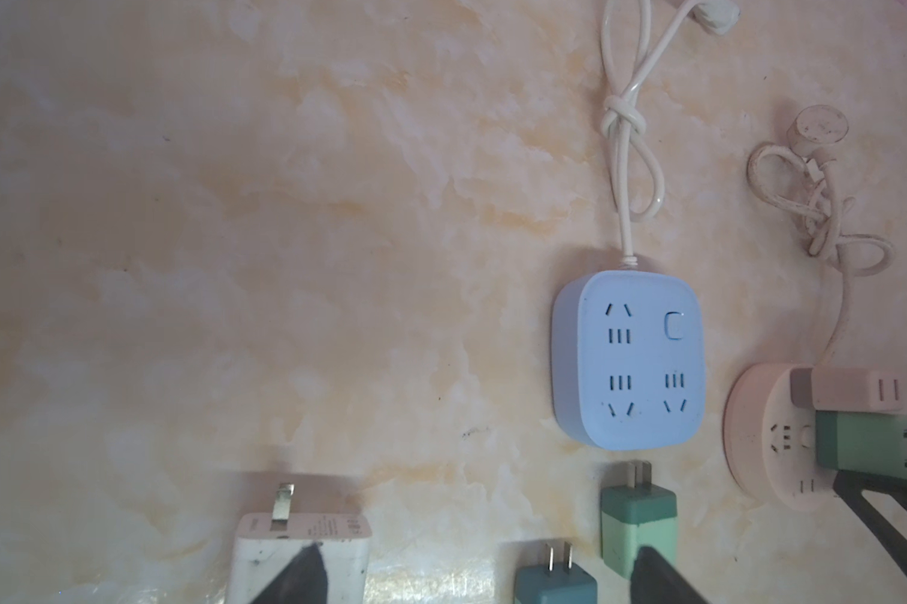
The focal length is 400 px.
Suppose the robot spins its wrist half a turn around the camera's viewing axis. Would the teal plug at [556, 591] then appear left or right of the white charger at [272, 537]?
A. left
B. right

A

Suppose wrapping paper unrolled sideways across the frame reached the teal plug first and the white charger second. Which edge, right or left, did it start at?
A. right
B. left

A

